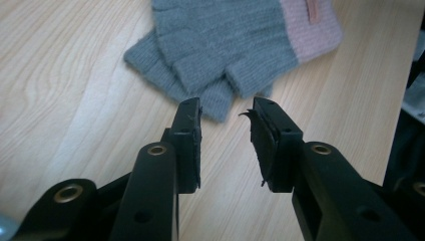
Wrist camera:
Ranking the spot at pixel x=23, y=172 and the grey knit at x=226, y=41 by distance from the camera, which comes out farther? grey knit at x=226, y=41
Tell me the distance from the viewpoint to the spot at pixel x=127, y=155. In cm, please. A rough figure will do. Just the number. 15
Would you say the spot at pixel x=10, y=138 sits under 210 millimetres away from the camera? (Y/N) Y.
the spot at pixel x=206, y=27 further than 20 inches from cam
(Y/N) N.
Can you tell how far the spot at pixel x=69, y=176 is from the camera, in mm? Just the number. 144
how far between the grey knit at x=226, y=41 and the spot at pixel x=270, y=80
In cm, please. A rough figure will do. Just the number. 5
